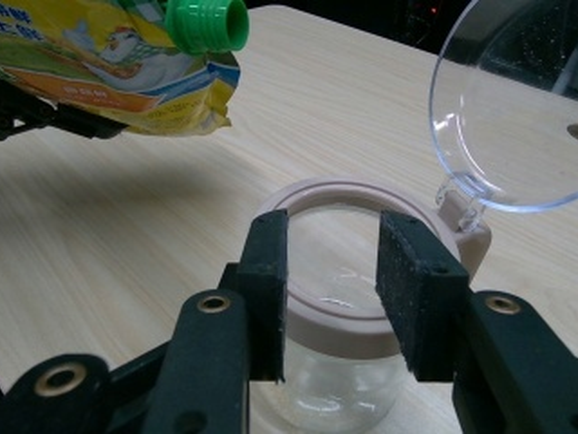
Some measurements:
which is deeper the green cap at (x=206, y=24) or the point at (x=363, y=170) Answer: point at (x=363, y=170)
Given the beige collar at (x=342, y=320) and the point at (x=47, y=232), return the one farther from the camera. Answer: point at (x=47, y=232)
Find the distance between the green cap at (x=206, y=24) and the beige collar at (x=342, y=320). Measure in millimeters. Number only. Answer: 100
